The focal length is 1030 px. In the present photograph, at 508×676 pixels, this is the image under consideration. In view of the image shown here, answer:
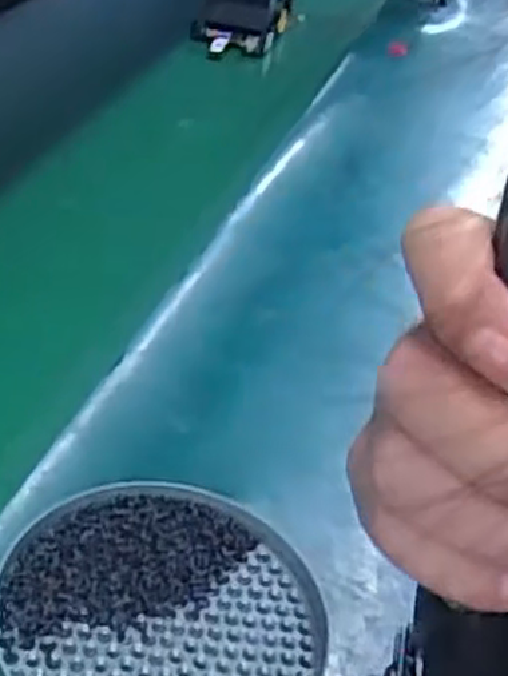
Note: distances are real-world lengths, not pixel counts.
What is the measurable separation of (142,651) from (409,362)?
163 millimetres

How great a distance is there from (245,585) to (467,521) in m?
0.151

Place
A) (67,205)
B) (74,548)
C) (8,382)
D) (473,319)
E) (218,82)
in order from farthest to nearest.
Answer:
1. (218,82)
2. (67,205)
3. (8,382)
4. (74,548)
5. (473,319)

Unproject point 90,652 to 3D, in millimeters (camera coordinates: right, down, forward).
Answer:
(-55, 105, 343)

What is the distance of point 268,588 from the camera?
0.379 m

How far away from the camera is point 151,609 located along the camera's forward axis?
360 mm

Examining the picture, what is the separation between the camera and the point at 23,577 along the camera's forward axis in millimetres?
356

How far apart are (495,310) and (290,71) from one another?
62.3cm

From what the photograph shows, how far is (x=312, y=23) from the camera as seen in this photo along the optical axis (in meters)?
0.879

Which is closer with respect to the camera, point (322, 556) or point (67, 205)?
point (322, 556)

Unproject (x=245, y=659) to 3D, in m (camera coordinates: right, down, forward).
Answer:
(-0.003, 0.109, 0.353)

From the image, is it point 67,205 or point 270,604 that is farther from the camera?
point 67,205

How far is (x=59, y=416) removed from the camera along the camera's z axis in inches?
18.32

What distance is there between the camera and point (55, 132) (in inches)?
35.20

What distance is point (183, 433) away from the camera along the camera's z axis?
1.451 feet

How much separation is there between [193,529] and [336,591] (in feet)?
0.198

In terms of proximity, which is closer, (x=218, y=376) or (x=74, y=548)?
(x=74, y=548)

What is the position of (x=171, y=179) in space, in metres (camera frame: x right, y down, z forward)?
(-0.053, -0.102, 0.655)

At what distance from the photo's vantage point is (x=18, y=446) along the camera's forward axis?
0.447 metres

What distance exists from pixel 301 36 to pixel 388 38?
72mm

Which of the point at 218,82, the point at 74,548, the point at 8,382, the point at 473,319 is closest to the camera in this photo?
the point at 473,319

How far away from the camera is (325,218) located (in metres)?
0.614

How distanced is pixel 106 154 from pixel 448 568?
0.460 m
